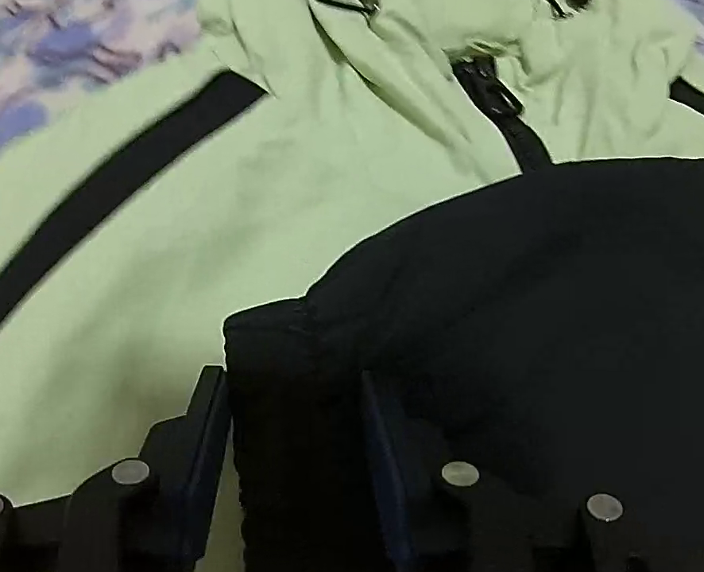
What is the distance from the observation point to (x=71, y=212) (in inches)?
5.34

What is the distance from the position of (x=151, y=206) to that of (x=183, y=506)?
0.093 m

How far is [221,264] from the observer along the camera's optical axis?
0.437 feet

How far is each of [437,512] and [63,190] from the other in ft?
0.482

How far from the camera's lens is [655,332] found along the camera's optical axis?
0.394 feet

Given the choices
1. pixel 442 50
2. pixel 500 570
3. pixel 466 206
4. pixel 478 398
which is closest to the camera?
pixel 500 570

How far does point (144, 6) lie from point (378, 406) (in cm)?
22.4

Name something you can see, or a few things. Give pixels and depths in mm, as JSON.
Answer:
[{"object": "light green hooded jacket", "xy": [129, 276], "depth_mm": 127}]

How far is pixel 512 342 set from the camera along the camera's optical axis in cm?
12.3

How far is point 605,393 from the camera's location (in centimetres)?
11.5

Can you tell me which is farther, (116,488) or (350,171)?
(350,171)

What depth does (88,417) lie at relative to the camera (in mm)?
113

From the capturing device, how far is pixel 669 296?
125 millimetres

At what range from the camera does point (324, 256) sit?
0.138 meters

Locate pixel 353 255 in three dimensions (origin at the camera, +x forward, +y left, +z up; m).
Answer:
(0.132, 0.000, 0.008)

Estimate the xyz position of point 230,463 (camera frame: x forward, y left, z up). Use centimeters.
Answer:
(11.2, 2.9, -4.4)

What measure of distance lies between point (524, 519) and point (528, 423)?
48 millimetres

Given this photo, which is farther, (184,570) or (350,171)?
(350,171)
